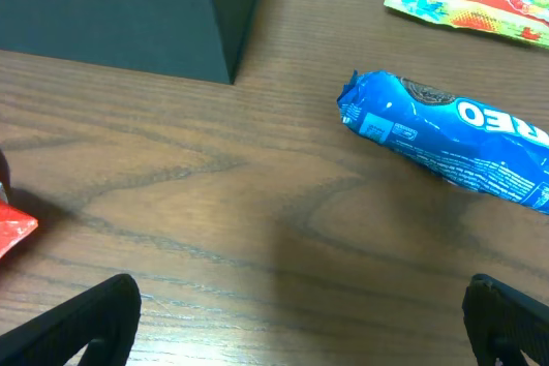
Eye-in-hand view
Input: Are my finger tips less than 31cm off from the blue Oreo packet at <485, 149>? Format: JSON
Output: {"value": true}
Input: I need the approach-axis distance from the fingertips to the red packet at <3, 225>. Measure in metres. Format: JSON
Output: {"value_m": 0.072}
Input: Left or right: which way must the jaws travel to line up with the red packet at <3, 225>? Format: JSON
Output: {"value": "left"}
